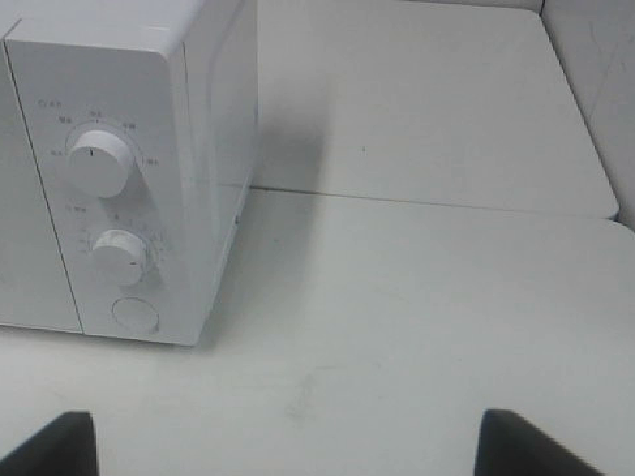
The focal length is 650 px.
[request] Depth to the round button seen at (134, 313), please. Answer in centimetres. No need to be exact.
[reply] 49 centimetres from the camera.
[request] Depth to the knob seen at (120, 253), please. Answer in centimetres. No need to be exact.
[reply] 43 centimetres from the camera.
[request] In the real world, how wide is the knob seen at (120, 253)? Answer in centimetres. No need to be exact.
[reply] About 4 centimetres across.
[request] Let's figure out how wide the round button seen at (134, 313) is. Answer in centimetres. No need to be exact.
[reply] I'd estimate 3 centimetres.
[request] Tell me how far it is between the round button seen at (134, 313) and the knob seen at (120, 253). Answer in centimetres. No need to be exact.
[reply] That's roughly 7 centimetres.
